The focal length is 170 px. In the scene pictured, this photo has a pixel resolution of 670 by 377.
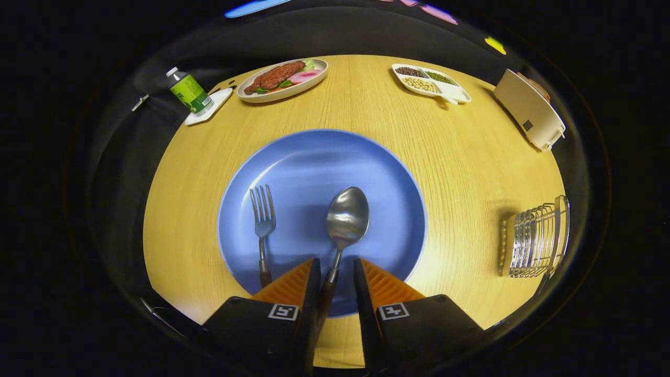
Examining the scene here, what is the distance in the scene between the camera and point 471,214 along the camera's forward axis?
163mm

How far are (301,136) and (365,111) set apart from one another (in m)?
0.120

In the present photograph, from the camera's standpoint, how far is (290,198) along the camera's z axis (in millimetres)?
180

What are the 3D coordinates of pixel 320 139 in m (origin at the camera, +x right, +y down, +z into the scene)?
(-0.021, -0.073, 0.183)

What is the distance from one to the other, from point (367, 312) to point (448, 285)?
0.451ft

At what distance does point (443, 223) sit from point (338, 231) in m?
0.118

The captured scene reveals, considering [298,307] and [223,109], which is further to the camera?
[223,109]

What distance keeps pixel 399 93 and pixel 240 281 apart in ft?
1.276

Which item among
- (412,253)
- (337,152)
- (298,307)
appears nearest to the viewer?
(298,307)

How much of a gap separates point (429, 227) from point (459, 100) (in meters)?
0.280

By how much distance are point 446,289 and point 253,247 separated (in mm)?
224

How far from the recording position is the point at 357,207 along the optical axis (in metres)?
0.164

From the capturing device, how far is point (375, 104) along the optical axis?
23.7cm

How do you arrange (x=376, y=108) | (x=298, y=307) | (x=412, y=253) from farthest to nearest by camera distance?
(x=376, y=108) → (x=412, y=253) → (x=298, y=307)

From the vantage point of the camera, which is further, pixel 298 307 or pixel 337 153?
pixel 337 153

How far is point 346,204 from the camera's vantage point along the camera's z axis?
16.4 cm

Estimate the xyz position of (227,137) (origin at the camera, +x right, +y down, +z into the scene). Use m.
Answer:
(-0.196, -0.116, 0.239)

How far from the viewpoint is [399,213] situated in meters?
0.161

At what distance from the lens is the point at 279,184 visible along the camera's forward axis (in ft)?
0.606

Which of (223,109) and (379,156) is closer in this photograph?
(379,156)

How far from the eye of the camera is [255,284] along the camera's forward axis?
13.4 centimetres

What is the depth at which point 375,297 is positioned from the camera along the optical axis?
8.2cm

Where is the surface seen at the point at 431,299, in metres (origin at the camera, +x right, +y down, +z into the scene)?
(0.048, 0.063, 0.064)
